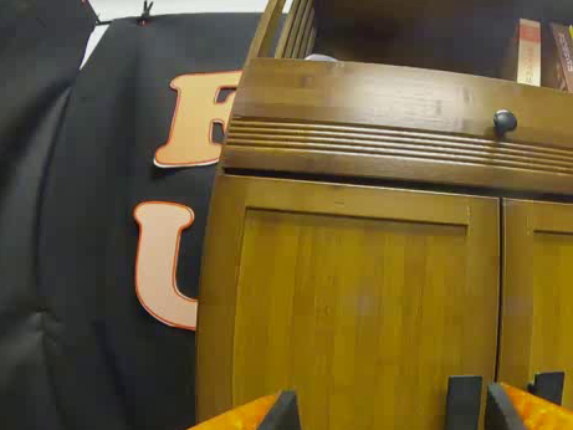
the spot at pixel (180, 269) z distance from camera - 87.8 cm
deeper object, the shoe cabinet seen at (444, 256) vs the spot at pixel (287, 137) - the spot at pixel (287, 137)
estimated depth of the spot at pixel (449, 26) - 74.3 cm
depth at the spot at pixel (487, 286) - 32.5 cm
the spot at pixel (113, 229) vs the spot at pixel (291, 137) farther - the spot at pixel (113, 229)
